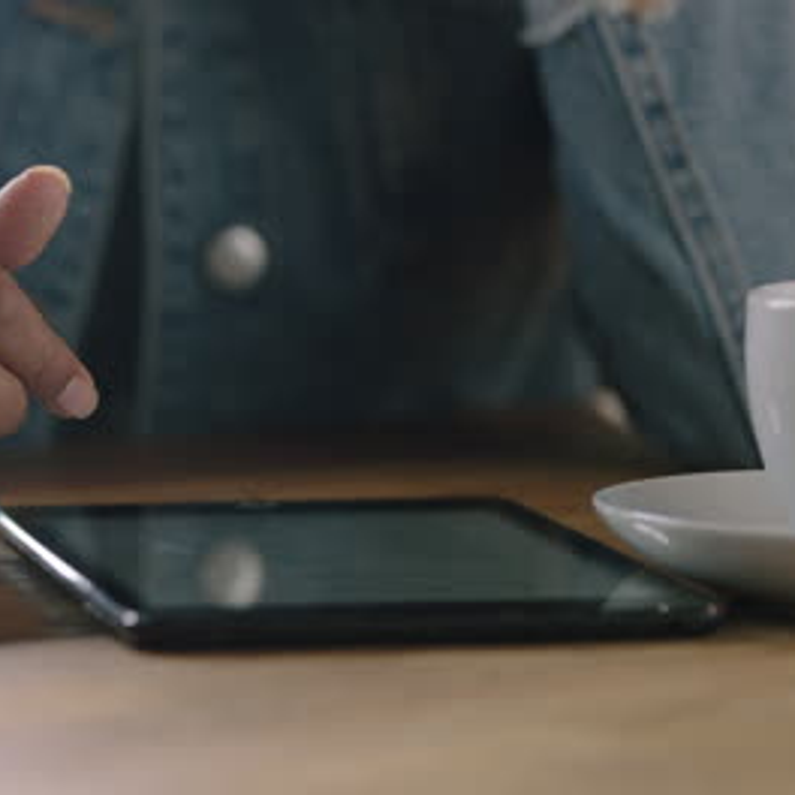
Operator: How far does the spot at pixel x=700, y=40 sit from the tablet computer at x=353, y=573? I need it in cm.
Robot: Roughly 42.6 centimetres in a straight line.
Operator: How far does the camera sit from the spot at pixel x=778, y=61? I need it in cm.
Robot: The depth is 121.6 centimetres.
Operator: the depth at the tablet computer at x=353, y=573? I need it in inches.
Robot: 33.2 inches from the camera.
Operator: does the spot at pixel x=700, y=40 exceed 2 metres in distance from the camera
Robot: no
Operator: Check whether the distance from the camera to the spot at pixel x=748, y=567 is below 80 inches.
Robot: yes
